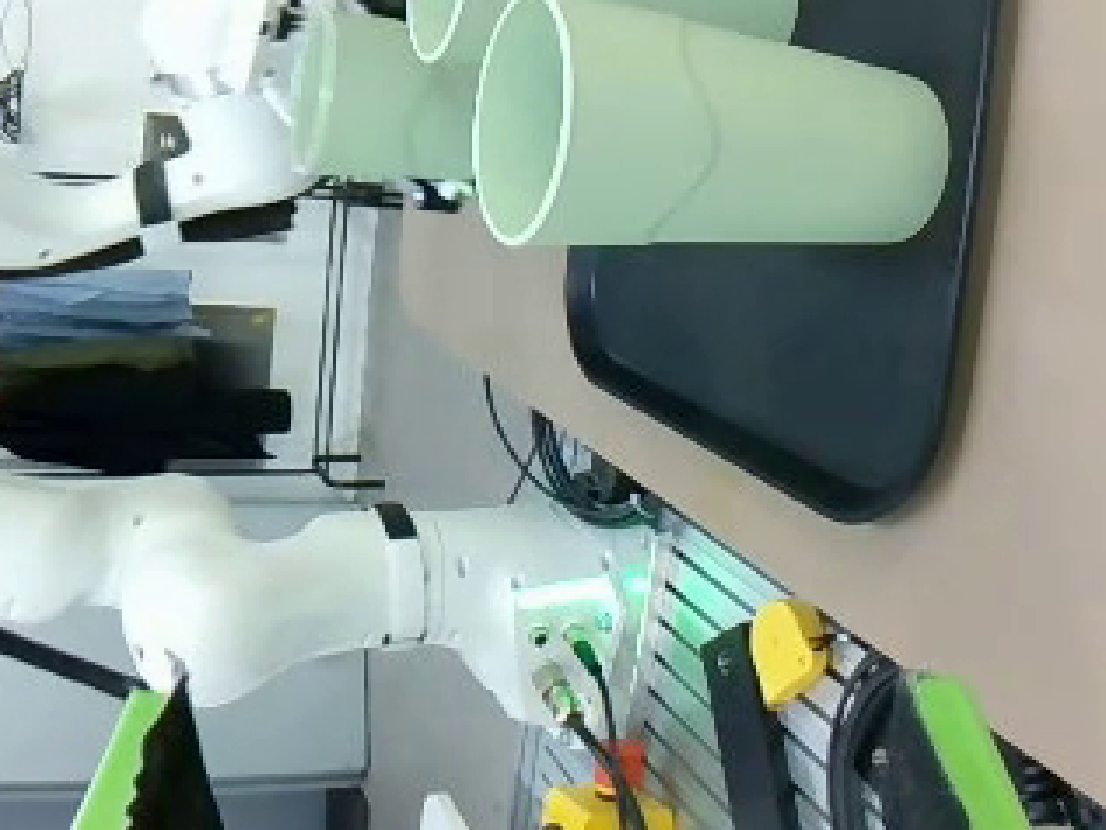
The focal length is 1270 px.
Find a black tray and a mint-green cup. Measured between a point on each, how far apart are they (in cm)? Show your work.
Black tray: at (799, 358), depth ≈ 53.7 cm
Mint-green cup: at (635, 124), depth ≈ 38.7 cm
Offset across the image ≈ 11.0 cm
Depth offset = 53.7 - 38.7 = 15.0 cm
Distance = √(offset across the image² + depth offset²) = √(11.0² + 15.0²) = 18.6 cm
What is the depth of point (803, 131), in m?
0.417
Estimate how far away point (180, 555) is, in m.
0.858
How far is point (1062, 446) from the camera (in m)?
0.393
